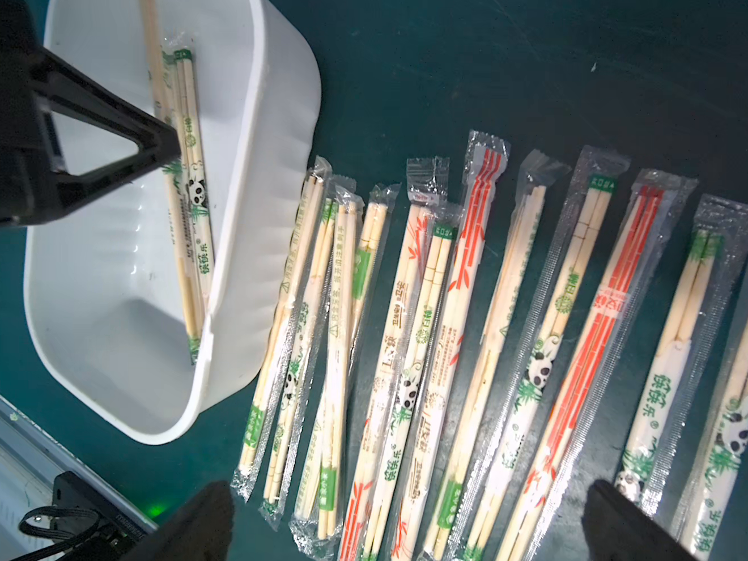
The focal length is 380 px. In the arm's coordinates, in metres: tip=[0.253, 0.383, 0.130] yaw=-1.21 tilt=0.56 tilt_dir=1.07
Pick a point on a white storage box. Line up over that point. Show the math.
White storage box: at (100, 282)
Going straight down, the gripper lands at: (484, 390)
Gap right in the image: about -0.276 m
Gap up in the image: about 0.050 m
Image right, in the arm's axes = (cos(yaw), sin(yaw)) = (cos(-1.21), sin(-1.21)) = (0.353, -0.936)
Image up, in the arm's axes = (-sin(yaw), cos(yaw)) = (0.936, 0.353)
Move = gap right * image right + gap up * image up = -0.276 * (0.353, -0.936) + 0.050 * (0.936, 0.353) = (-0.051, 0.276) m
New position = tip + move = (0.253, 0.383) + (-0.051, 0.276) = (0.202, 0.659) m
Length of the move = sqrt((-0.051)^2 + 0.276^2) = 0.281 m
Already lined up (within 0.02 m)? 0.281 >= 0.02, so no
